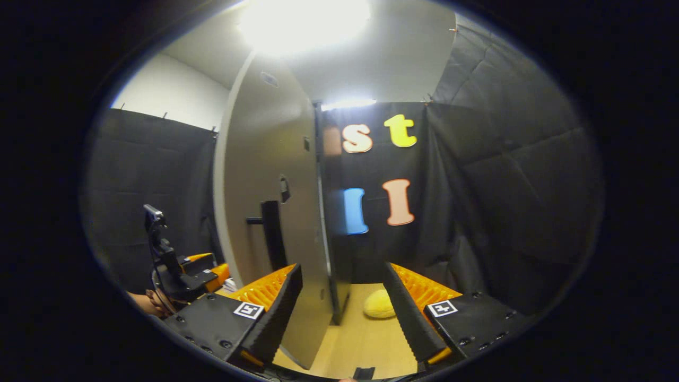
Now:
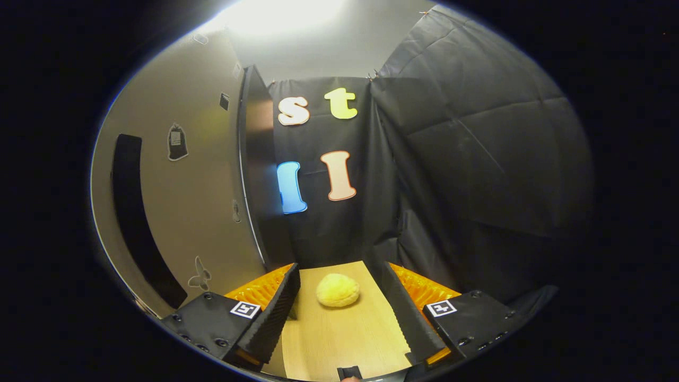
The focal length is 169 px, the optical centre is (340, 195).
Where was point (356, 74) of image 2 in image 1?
[411, 98]
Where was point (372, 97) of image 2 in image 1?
[429, 123]
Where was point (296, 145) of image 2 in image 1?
[360, 172]
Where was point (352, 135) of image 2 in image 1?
[412, 163]
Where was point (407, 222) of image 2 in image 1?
[459, 248]
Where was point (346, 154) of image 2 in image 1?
[406, 182]
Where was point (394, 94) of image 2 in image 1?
[450, 123]
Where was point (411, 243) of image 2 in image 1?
[460, 268]
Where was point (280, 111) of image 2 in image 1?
[344, 139]
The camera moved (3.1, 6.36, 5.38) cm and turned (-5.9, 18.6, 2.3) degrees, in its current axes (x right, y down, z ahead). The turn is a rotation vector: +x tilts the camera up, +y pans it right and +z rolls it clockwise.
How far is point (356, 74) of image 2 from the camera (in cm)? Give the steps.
Same point in image 1: (411, 98)
Lens distortion: too large to triangulate
Depth ~ 91.3 cm
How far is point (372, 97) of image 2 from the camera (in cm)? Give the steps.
Same point in image 1: (429, 123)
Lens distortion: too large to triangulate
Depth ~ 92.8 cm
